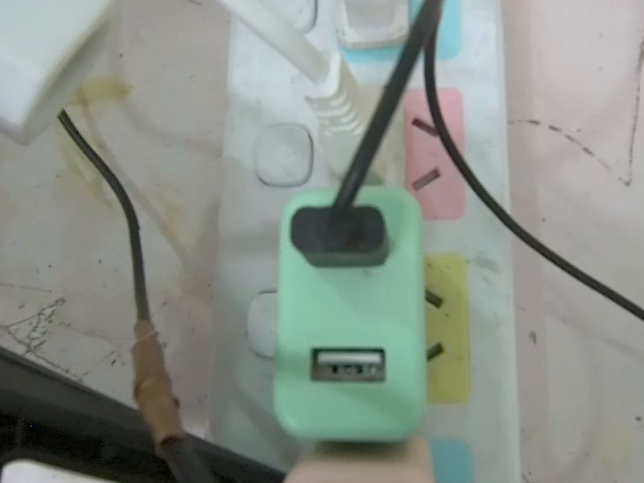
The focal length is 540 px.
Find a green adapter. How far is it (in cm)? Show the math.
Pixel: (352, 371)
Edge pixels: (277, 314), (424, 314)
Span in the image = 424 - 277 = 147 px
True span ≈ 2.5 cm
Distance = focal length × true span / span in the image = 540 × 2.5 / 147 = 9.2 cm
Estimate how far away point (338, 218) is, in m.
0.086
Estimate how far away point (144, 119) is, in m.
0.184
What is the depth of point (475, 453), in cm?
12.8
